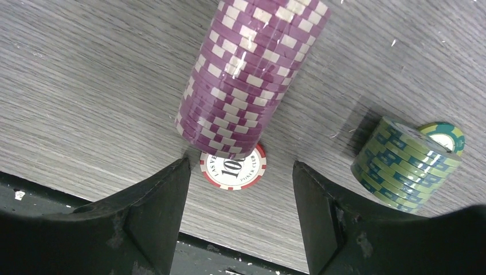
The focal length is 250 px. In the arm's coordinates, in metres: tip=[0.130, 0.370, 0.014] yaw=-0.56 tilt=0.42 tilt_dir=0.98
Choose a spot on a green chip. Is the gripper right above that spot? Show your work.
Green chip: at (442, 132)
Going straight down, the gripper lands at: (239, 166)
Error right in the image ≈ 0.120 m
Error up in the image ≈ 0.022 m
Image right, in the arm's axes = (cos(yaw), sin(yaw)) = (cos(-0.56), sin(-0.56)) = (0.847, -0.531)
Image up, in the arm's axes = (-sin(yaw), cos(yaw)) = (0.531, 0.847)
Move = error right × image right + error up × image up = 0.120 × (0.847, -0.531) + 0.022 × (0.531, 0.847) = (0.113, -0.045) m
Goal = tip + move = (0.130, 0.370) + (0.113, -0.045) = (0.243, 0.325) m
Distance to move = √(0.113² + (-0.045)²) = 0.122 m
Lined up (within 0.02 m)? 0.122 ≥ 0.02, so no
